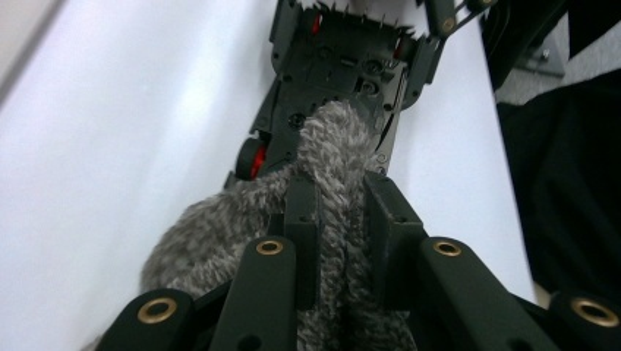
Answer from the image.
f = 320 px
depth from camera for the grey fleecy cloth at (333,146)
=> 0.085 metres
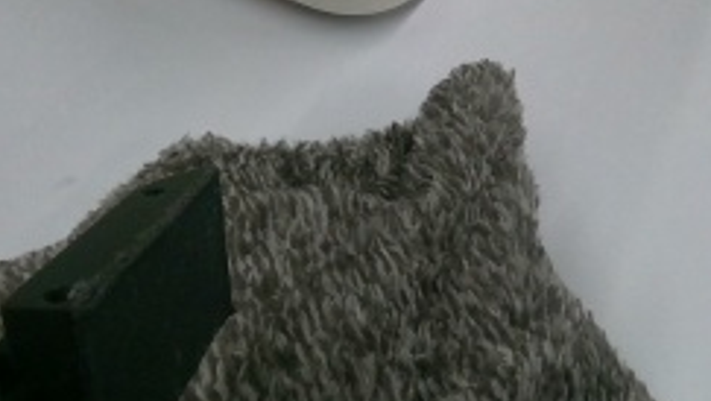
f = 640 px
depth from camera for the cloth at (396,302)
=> 0.112 metres
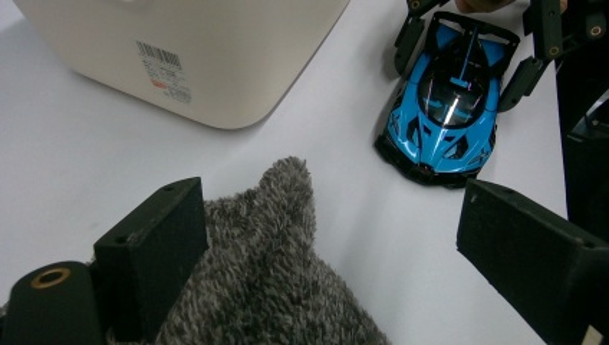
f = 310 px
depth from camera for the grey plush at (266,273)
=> 0.118 metres
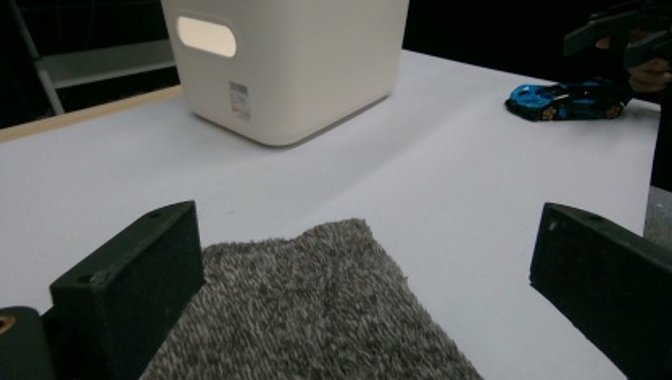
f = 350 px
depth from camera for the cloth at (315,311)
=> 0.180 metres
